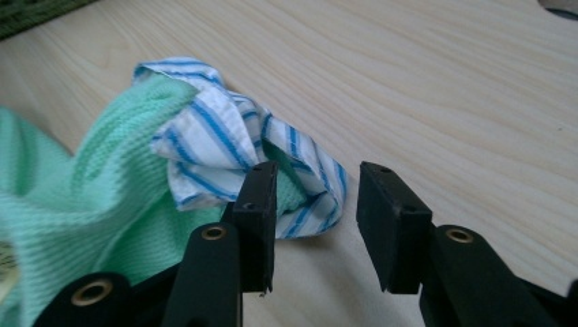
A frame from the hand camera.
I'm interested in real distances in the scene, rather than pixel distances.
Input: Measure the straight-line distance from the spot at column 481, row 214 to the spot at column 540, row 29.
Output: Somewhere around 159 mm.
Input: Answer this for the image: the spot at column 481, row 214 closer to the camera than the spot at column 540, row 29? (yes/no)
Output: yes
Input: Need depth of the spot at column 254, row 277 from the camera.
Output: Roughly 74 mm.
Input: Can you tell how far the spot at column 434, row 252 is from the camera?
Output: The depth is 65 mm.
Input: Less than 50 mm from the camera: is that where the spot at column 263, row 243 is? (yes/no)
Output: no
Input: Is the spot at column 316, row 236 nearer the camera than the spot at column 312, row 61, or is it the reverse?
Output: The nearer one is the spot at column 316, row 236.
